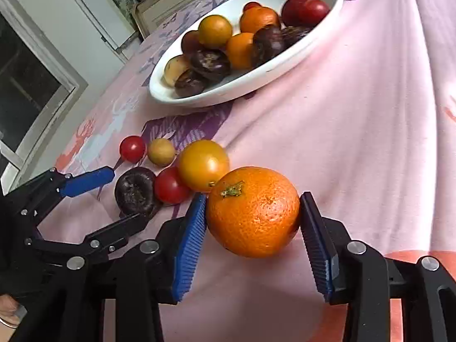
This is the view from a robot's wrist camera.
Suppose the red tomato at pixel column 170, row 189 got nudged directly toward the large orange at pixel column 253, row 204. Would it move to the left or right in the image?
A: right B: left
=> A
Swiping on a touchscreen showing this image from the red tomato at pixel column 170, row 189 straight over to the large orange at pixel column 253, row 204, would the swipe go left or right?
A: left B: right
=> B
